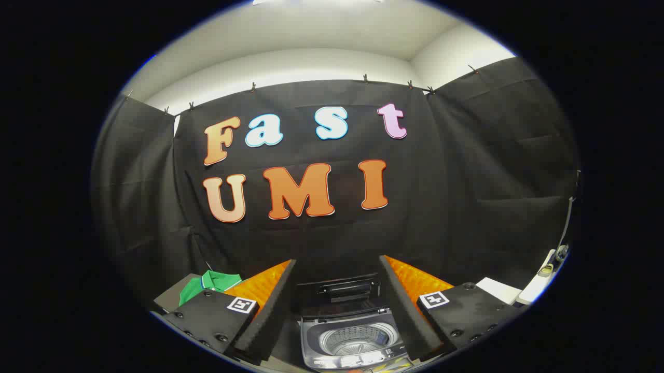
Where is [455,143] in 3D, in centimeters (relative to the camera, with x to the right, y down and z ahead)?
(80.9, -39.2, 89.4)

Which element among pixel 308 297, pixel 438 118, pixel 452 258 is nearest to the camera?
pixel 308 297

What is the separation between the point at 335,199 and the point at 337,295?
0.598m

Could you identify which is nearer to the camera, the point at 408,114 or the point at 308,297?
the point at 308,297

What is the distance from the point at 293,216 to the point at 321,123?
2.165 ft

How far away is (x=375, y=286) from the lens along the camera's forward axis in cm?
47.1

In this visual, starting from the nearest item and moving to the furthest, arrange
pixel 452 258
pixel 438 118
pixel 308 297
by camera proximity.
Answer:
pixel 308 297, pixel 452 258, pixel 438 118

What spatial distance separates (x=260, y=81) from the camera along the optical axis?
0.974 metres

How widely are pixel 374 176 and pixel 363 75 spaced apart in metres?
0.988

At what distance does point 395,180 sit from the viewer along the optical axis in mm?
978

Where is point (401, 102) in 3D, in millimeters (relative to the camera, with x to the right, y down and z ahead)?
(482, -761, 1004)

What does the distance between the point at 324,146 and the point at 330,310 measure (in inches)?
36.33

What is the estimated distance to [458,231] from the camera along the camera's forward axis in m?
0.869

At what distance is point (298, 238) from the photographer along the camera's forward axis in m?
0.935

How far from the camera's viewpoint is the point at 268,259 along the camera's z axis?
930 mm

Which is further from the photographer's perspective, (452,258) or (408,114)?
(408,114)

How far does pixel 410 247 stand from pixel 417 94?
52.56 inches

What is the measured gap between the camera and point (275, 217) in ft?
3.036

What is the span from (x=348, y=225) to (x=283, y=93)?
1099 millimetres

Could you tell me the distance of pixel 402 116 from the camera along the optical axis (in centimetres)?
99.8

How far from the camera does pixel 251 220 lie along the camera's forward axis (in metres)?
0.918

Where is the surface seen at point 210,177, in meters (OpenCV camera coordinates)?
(-0.820, -0.122, 0.894)
